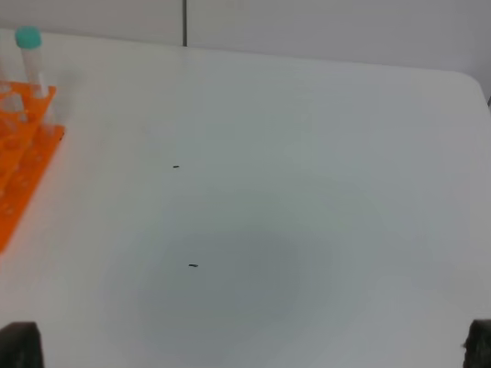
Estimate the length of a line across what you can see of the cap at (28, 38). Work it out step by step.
Actual span ≈ 2.2 cm
Edge pixels: (16, 38), (40, 38)
Span in pixels = 40 - 16 = 24 px
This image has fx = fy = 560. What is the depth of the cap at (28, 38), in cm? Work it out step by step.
Distance from the camera = focal length * actual span / span in pixels = 560 * 2.2 / 24 = 51.3 cm
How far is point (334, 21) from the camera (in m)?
0.68
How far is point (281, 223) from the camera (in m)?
0.52
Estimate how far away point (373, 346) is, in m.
0.44
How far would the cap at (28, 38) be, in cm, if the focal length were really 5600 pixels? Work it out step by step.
Distance from the camera = focal length * actual span / span in pixels = 5600 * 2.2 / 24 = 513.3 cm
